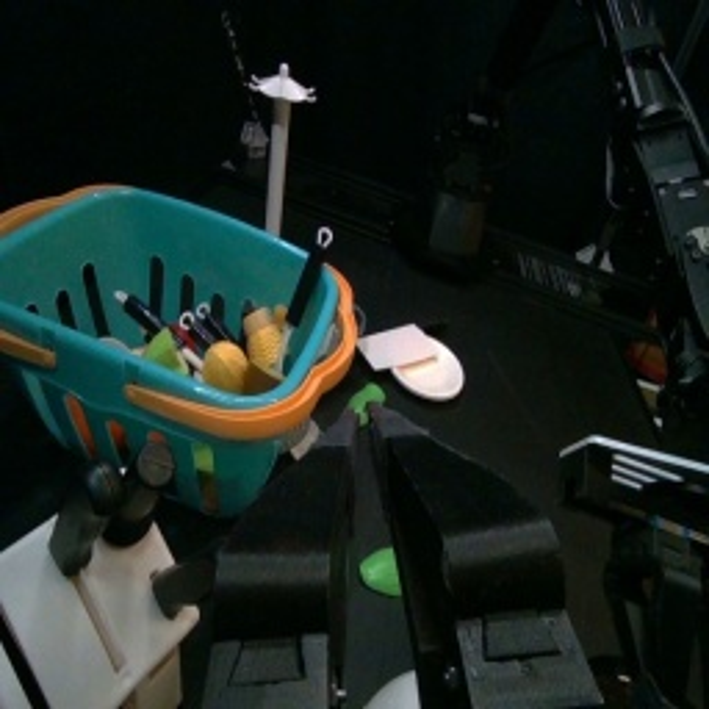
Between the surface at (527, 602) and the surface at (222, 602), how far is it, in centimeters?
5.0
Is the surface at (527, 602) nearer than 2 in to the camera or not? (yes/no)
No.
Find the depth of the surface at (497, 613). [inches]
2.8
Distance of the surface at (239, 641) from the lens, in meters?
0.069
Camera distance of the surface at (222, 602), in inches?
2.7
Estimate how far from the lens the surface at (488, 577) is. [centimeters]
7.1
